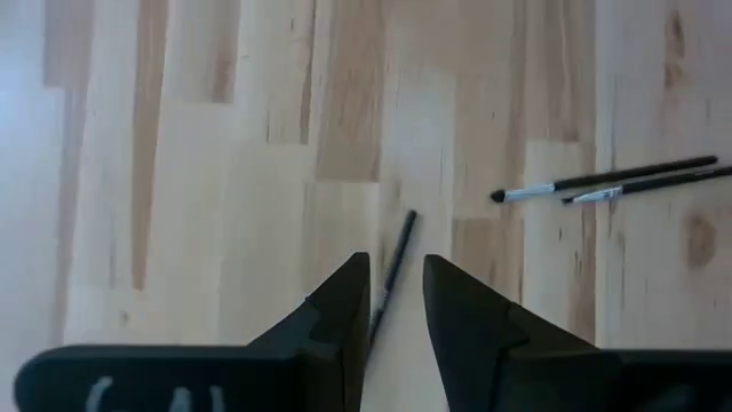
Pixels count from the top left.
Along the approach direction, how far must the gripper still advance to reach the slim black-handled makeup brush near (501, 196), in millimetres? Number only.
114
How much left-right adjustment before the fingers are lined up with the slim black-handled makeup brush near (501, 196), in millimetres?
right 69
